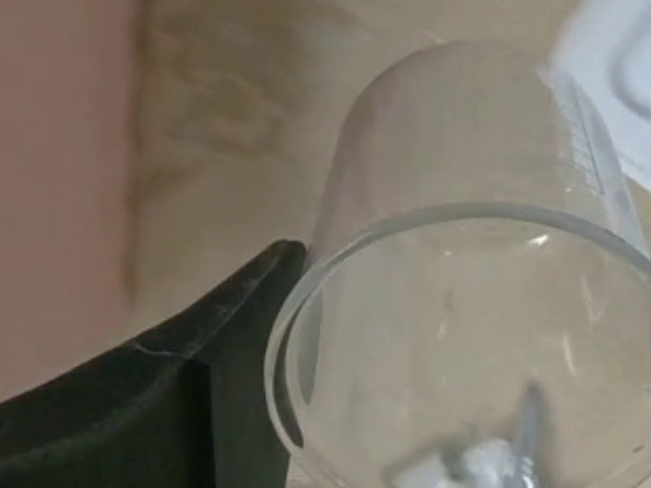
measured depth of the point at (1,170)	29cm
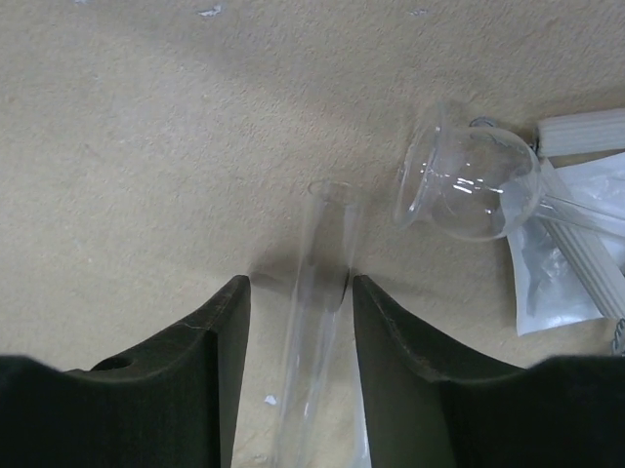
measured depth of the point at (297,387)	18cm
